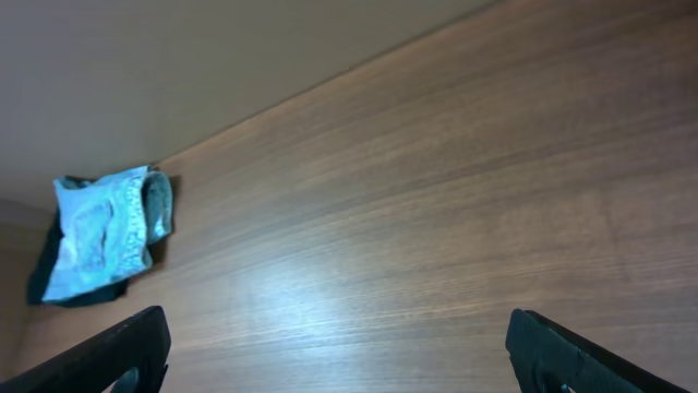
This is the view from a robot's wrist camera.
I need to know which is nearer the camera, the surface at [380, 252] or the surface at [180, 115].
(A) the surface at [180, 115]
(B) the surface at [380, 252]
(B)
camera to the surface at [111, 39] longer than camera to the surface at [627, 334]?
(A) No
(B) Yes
(B)
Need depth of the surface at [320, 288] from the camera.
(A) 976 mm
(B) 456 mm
(B)
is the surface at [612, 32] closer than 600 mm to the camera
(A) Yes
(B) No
(A)
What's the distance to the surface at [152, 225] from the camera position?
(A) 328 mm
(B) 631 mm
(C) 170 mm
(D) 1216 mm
(B)
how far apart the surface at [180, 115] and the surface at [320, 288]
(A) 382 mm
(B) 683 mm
(A)
